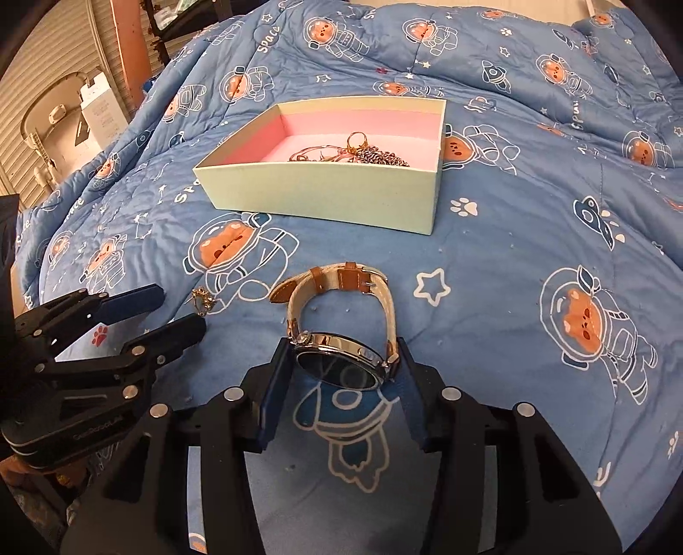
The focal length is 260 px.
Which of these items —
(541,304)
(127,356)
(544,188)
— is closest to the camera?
(127,356)

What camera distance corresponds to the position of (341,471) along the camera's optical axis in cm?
8.6

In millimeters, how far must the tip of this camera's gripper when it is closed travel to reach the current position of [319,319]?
21

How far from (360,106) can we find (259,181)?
15.1cm

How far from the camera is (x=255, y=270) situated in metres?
0.17

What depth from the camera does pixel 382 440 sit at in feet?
0.31

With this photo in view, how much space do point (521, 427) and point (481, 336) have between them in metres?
0.07

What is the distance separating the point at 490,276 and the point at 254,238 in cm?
16.6

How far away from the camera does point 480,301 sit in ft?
0.42

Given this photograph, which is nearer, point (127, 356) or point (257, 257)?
point (127, 356)

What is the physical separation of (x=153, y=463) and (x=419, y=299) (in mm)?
136

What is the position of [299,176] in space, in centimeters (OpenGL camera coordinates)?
(-2.7, 6.5, -16.3)

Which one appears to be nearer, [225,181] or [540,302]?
[540,302]

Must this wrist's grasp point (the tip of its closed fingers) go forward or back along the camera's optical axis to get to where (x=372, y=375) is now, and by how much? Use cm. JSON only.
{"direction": "back", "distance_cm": 3.2}

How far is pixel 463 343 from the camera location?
117 millimetres

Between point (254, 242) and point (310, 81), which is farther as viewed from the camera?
point (310, 81)

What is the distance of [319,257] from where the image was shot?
0.548 feet

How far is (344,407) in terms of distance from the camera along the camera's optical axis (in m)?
0.11

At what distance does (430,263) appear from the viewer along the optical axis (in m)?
0.15

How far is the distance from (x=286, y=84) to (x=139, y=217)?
348 mm

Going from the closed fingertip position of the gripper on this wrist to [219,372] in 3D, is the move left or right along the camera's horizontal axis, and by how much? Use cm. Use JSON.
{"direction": "left", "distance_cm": 6.7}

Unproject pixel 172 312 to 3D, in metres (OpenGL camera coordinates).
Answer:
(-0.120, -0.026, -0.158)

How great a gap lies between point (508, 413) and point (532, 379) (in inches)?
1.92

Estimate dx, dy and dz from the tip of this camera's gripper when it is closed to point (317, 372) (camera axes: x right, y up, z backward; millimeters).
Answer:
(-11, -5, 22)

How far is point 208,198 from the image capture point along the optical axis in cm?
24.0

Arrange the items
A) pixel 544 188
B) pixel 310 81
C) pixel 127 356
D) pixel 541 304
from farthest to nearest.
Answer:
pixel 310 81, pixel 544 188, pixel 541 304, pixel 127 356

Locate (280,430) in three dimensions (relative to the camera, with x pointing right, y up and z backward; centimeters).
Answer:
(-2.7, -7.0, -10.1)
